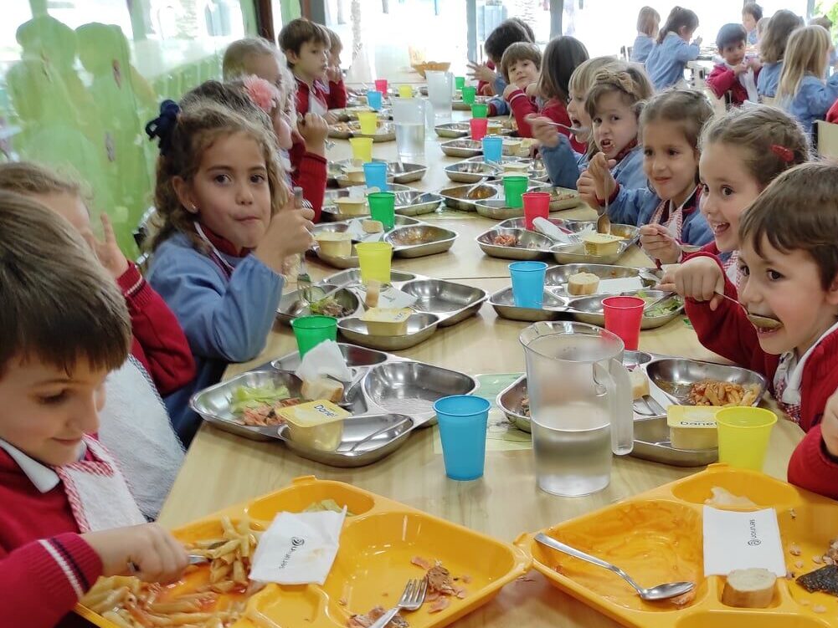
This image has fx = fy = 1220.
For the white paper napkin seen at column 297, row 548, the width is 73 mm.
The depth at the white paper napkin seen at column 297, row 548 is 1079 mm.
